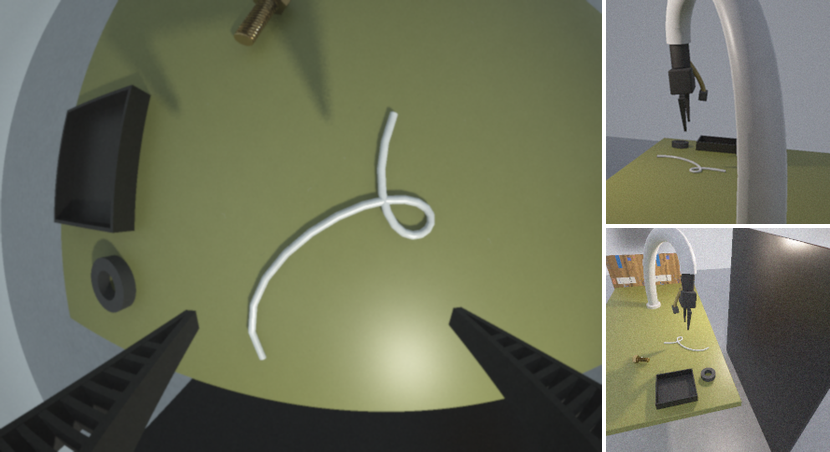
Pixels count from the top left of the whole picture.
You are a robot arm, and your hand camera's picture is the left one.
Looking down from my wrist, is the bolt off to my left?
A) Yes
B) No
A)
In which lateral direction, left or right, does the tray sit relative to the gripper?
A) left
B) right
A)
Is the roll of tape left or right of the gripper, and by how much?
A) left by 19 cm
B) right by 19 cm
A)
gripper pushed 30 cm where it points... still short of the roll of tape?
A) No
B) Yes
A)
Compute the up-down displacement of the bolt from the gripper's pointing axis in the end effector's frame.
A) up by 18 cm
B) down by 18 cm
A)
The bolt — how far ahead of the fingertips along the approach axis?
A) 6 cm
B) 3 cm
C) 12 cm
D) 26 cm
C)
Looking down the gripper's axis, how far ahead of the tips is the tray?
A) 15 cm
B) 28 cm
A)
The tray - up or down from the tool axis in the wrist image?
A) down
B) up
B)
